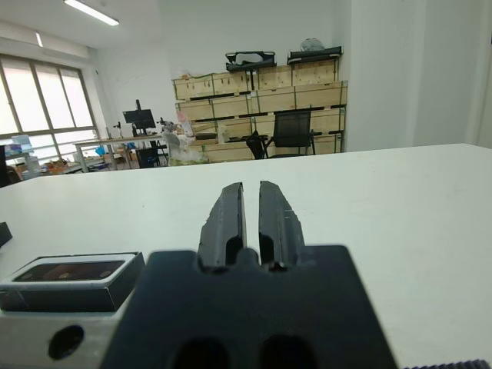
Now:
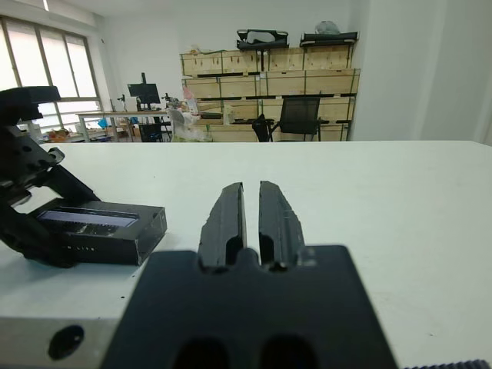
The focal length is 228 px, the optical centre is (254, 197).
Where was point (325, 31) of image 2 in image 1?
[310, 47]
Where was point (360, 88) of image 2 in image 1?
[349, 99]
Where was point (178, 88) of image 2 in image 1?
[172, 112]
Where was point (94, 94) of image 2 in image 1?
[90, 124]
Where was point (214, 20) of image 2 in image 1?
[203, 46]
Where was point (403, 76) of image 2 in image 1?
[389, 84]
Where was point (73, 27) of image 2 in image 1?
[67, 60]
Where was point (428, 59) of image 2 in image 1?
[412, 66]
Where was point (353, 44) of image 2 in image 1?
[338, 58]
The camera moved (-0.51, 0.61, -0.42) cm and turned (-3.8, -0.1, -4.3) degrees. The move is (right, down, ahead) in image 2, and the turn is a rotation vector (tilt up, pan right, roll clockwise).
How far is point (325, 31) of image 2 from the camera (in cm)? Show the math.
Match in image 1: (310, 47)
Lens distortion: small
Corrected for the turn = (310, 47) rotated by (3.8, 0.1, 4.3) degrees = (325, 29)
Shift in y = 29 - 31 = -2 px, too small to triangulate
Depth ~ 259.0 cm
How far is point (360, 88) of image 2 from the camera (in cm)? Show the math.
Match in image 1: (349, 99)
Lens distortion: small
Corrected for the turn = (349, 99) rotated by (3.8, 0.1, 4.3) degrees = (360, 88)
Shift in x = 360 - 360 = 0 px, too small to triangulate
Depth ~ 230.7 cm
